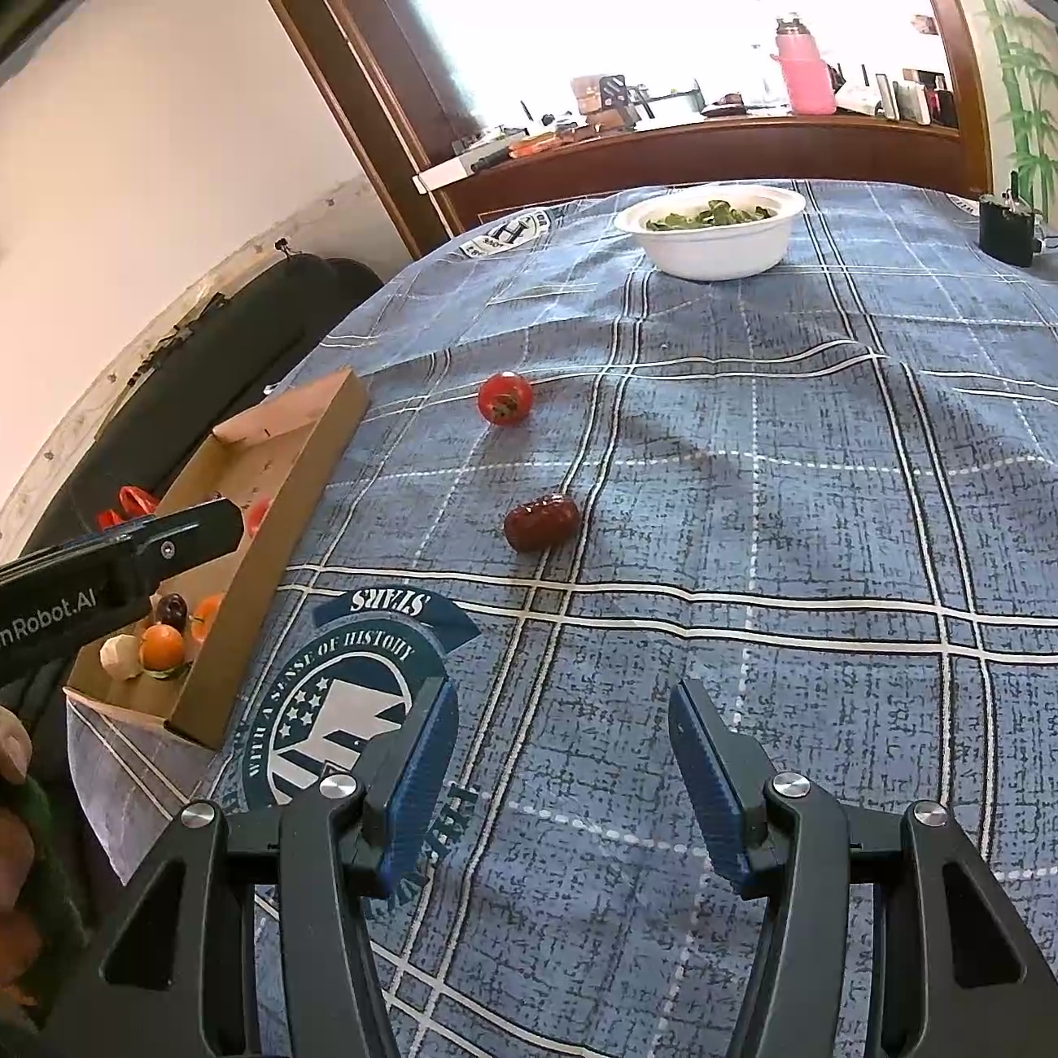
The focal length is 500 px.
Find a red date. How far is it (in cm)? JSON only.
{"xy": [541, 522], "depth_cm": 20.5}
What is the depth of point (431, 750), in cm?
9.4
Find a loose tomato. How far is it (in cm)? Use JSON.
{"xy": [504, 398], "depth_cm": 26.4}
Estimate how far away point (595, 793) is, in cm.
14.3
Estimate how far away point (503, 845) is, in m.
0.140
